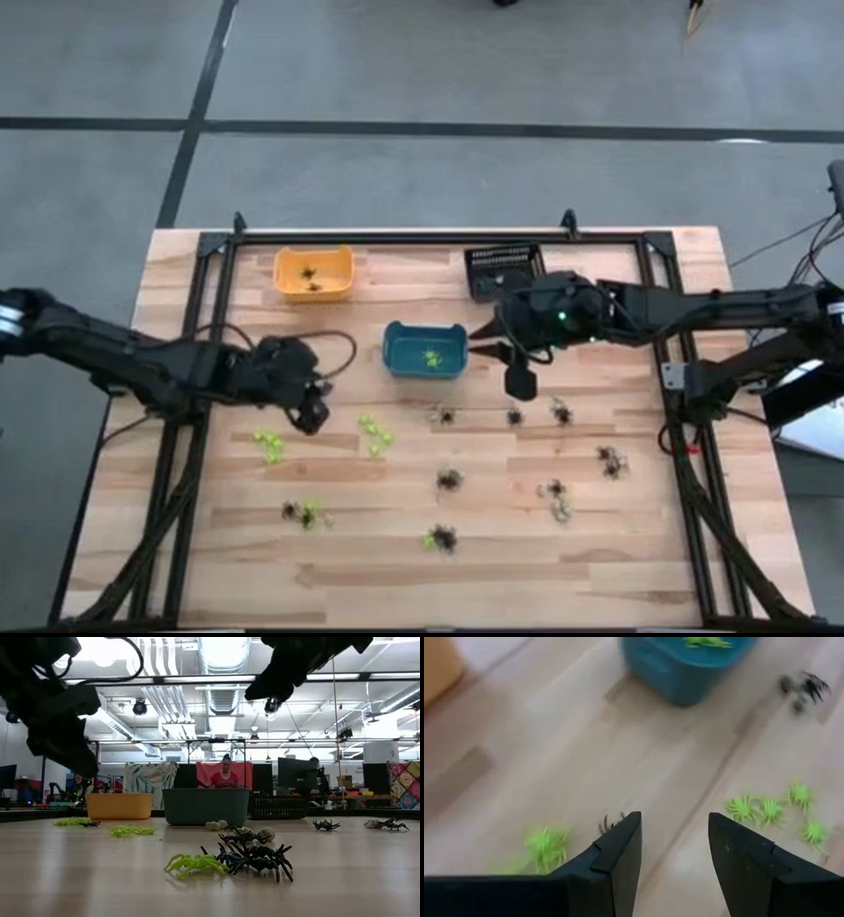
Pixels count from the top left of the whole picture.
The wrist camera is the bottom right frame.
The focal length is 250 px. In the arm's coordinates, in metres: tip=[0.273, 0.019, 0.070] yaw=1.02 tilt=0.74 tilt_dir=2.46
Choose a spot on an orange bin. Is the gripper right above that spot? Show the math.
Orange bin: at (425, 672)
Going straight down, the gripper lands at: (654, 846)
Error right in the image ~ -0.167 m
Error up in the image ~ 0.112 m
Image right, in the arm's axes = (cos(yaw), sin(yaw)) = (cos(1.02), sin(1.02)) = (0.523, 0.852)
Image up, in the arm's axes = (-sin(yaw), cos(yaw)) = (-0.852, 0.523)
Move = error right * image right + error up * image up = -0.167 * (0.523, 0.852) + 0.112 * (-0.852, 0.523) = (-0.183, -0.084) m
Goal = tip + move = (0.273, 0.019) + (-0.183, -0.084) = (0.090, -0.065) m
Distance to move = sqrt((-0.183)**2 + (-0.084)**2) = 0.201 m
Lined up (within 0.02 m)? 0.201 >= 0.02, so no
